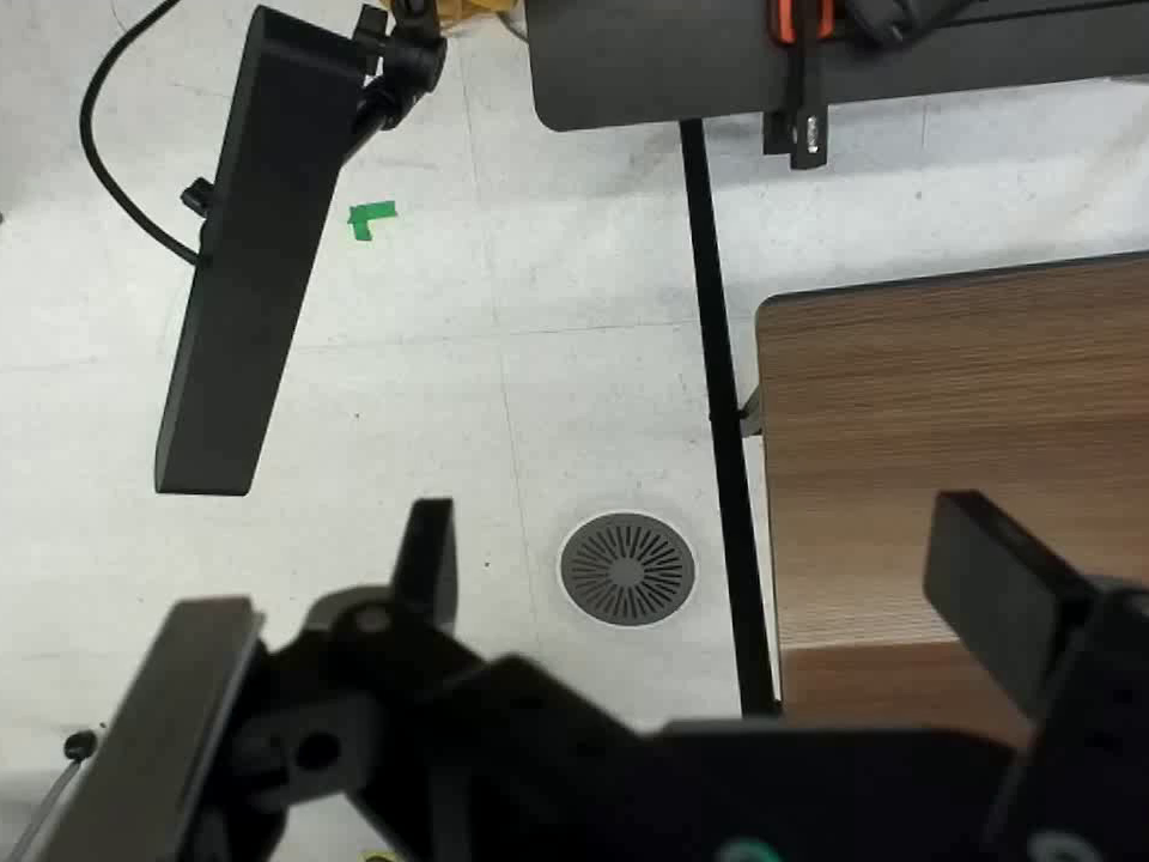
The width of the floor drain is 25.3 cm.
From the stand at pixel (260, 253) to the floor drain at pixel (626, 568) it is 139.8 cm.
